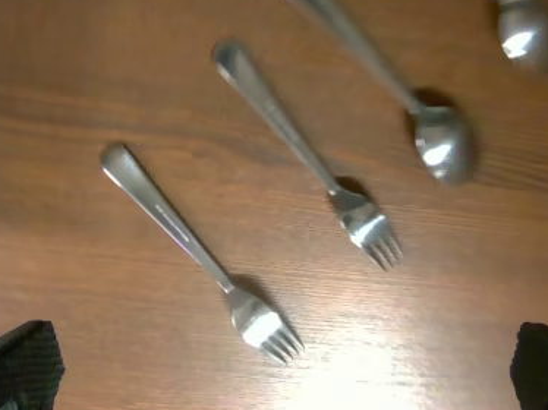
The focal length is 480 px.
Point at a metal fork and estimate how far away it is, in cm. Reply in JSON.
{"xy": [264, 331], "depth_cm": 32.3}
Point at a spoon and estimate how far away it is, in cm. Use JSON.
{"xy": [528, 27], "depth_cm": 31.8}
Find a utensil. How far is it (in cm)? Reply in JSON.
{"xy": [443, 133], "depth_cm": 31.7}
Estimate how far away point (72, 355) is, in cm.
31.1
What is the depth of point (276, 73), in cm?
30.3
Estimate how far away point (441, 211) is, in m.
0.33
